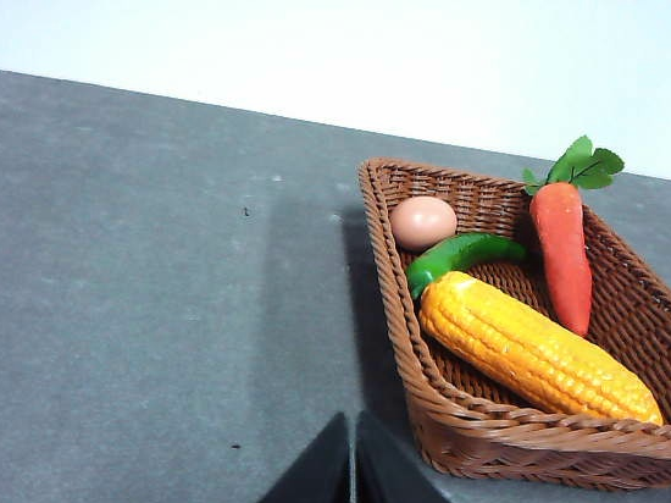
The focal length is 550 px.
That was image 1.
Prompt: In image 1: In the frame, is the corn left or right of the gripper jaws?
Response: right

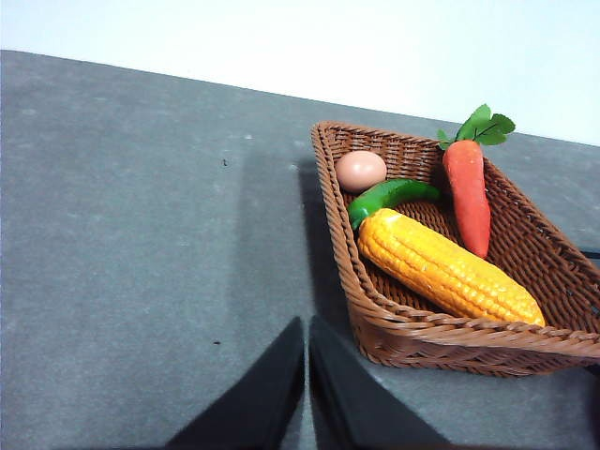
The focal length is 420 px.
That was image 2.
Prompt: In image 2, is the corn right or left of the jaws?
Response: right

